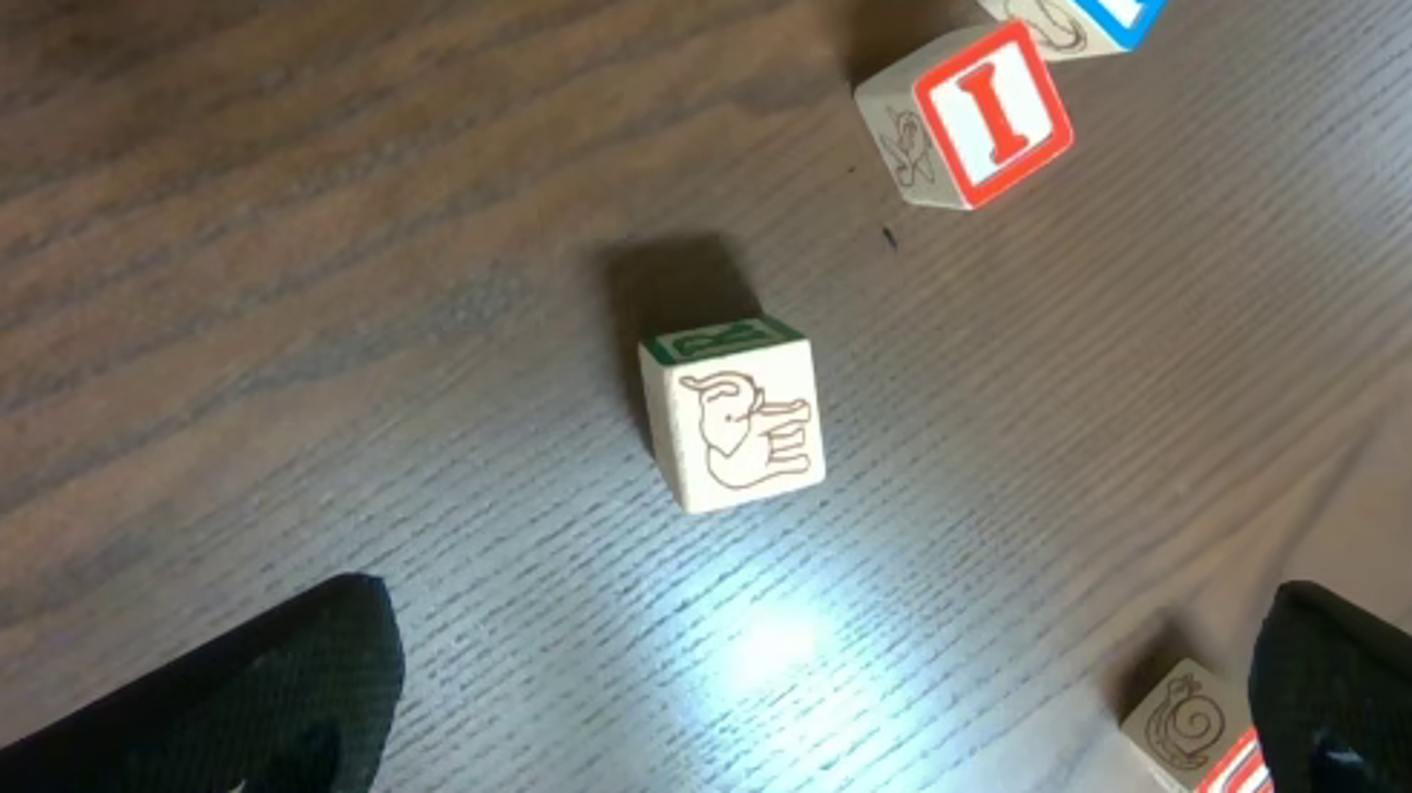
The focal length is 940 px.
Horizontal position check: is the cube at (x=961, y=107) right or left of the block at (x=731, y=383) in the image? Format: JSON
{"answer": "right"}
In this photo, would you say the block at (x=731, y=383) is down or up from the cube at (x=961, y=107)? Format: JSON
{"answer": "down"}
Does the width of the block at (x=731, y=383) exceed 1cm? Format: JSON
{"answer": true}
